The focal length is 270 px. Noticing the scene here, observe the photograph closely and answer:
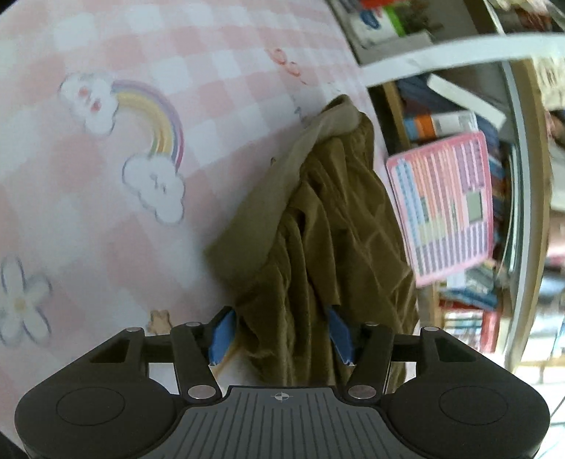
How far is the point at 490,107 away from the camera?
33.1 centimetres

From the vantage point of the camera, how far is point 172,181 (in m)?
0.14

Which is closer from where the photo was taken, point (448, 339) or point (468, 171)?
point (448, 339)

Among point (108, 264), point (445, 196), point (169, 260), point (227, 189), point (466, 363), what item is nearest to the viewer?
point (466, 363)

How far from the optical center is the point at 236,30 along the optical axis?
183mm

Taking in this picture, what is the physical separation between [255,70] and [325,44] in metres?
0.20

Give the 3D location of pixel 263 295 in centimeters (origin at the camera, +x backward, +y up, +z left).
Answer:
(-14.4, -3.5, 1.0)

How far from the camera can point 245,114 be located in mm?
185

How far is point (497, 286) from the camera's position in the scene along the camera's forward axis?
1.934 ft

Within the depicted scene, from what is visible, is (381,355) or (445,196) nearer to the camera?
(381,355)

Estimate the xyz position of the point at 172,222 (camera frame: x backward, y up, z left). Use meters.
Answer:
(-0.136, 0.004, 0.058)

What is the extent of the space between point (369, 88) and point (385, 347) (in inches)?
20.26

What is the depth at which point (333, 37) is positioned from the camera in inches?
13.66

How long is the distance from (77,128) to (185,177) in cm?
6.7

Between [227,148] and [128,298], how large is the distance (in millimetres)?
109

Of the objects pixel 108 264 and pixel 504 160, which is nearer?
pixel 108 264

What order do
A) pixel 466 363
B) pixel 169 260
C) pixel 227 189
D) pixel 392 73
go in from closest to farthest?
1. pixel 466 363
2. pixel 169 260
3. pixel 227 189
4. pixel 392 73

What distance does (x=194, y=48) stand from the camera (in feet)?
0.49

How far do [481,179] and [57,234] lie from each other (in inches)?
23.44

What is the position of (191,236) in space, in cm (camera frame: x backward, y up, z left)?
(-14.4, -0.4, 5.0)

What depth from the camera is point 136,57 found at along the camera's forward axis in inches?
4.62

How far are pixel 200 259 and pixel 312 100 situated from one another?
0.21 m

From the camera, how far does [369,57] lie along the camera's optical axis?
447 millimetres
